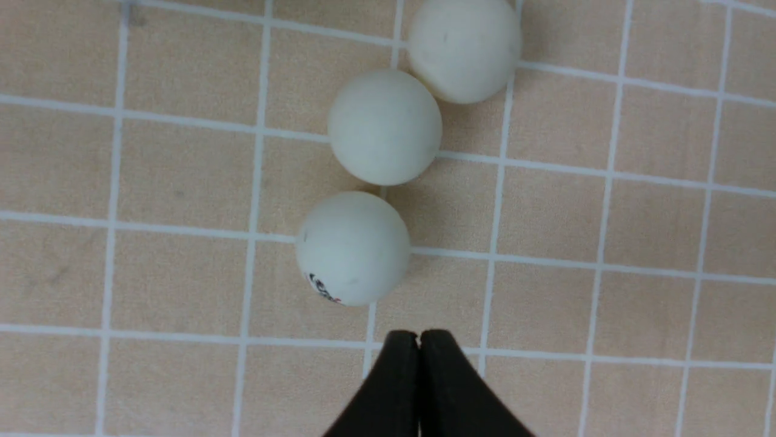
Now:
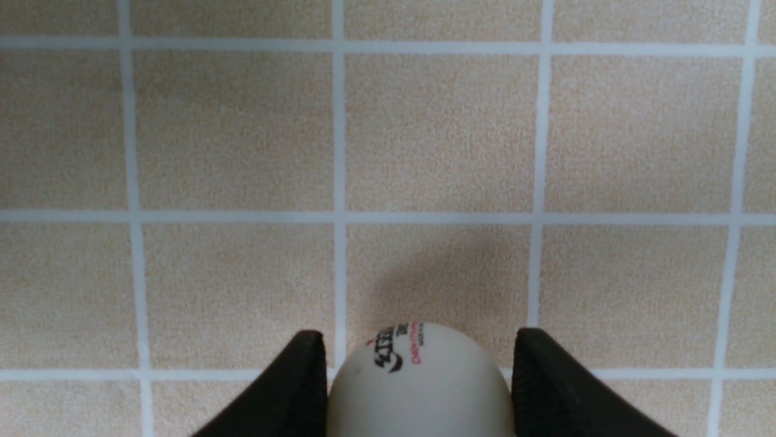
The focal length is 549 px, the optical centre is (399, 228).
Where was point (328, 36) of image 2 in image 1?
out of view
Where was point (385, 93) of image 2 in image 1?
out of view
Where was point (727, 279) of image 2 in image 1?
[628, 22]
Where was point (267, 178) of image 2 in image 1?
out of view
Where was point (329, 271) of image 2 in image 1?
out of view
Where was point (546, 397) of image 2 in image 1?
on the gripper
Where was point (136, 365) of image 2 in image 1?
[264, 14]
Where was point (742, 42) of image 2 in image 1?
out of view
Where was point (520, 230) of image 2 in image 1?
out of view
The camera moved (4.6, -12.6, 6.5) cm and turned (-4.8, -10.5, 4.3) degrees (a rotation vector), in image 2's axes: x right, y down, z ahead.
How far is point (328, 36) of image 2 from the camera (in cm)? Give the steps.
Match in image 1: out of view, so can't triangulate
Estimated depth ≈ 12.7 cm
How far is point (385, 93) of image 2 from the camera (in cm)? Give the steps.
Match in image 1: out of view, so can't triangulate
Estimated depth ≈ 12.9 cm
